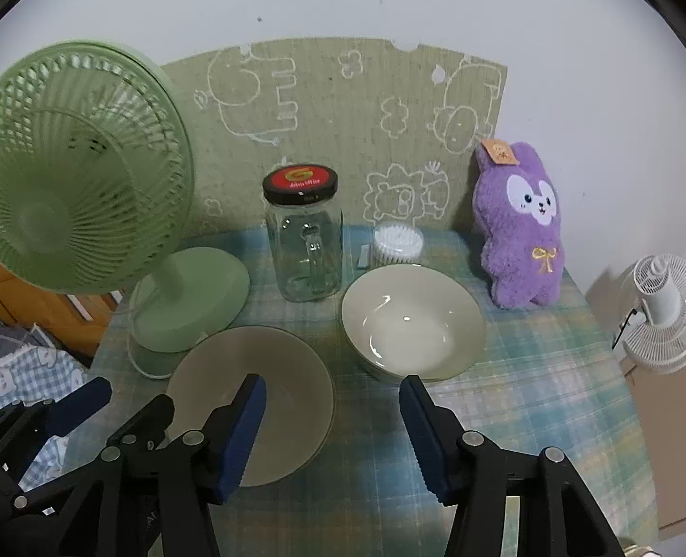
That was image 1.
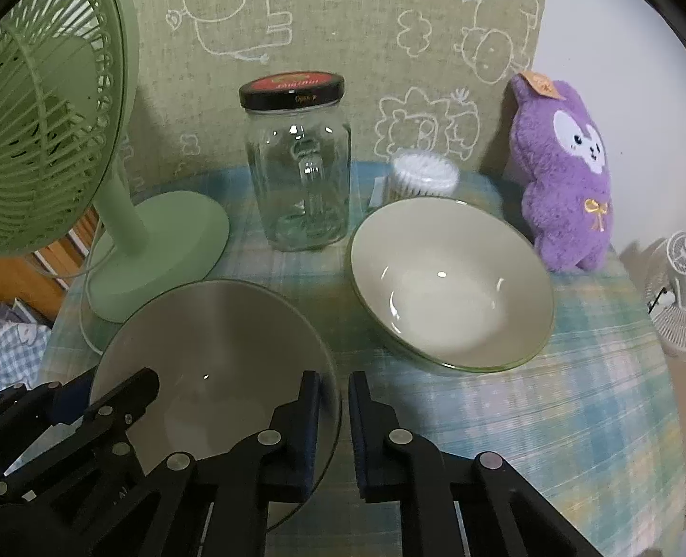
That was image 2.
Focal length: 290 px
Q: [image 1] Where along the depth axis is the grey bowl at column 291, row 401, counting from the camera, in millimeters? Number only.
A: 214
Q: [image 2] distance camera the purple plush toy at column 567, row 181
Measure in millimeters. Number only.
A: 208
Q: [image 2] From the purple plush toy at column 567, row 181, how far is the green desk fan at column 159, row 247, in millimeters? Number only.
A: 388
